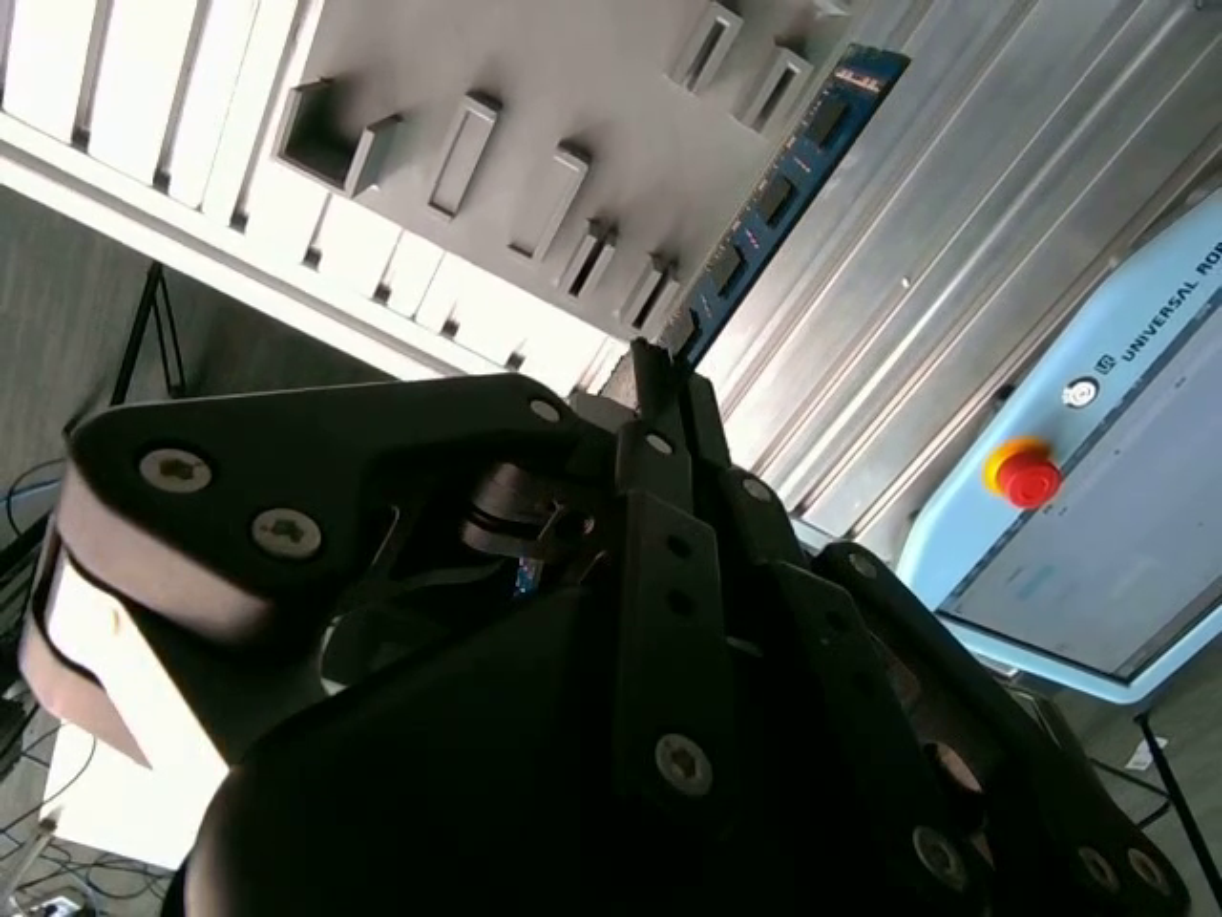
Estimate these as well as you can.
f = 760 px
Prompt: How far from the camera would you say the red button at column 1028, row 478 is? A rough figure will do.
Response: 15 inches

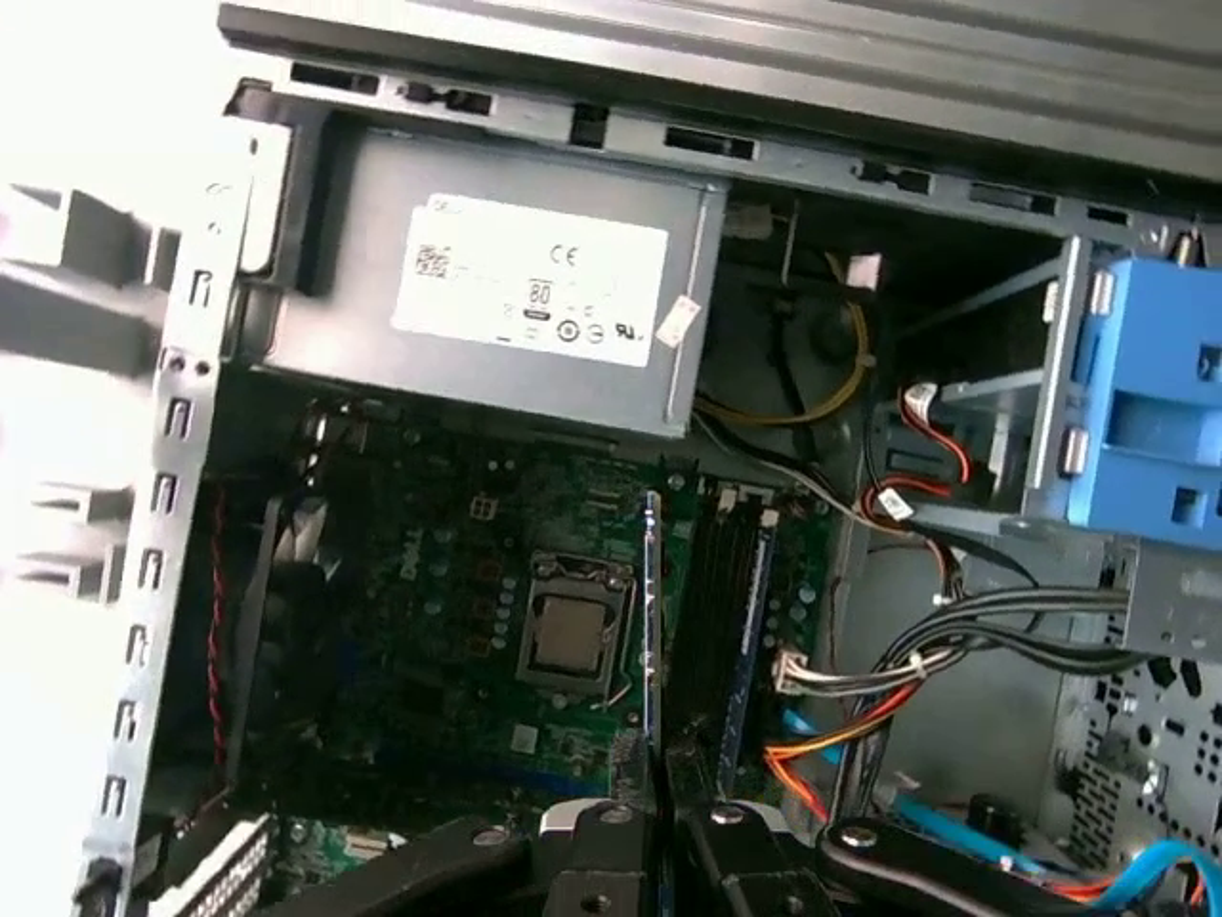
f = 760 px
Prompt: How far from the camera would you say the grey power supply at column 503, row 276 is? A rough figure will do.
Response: 9 inches

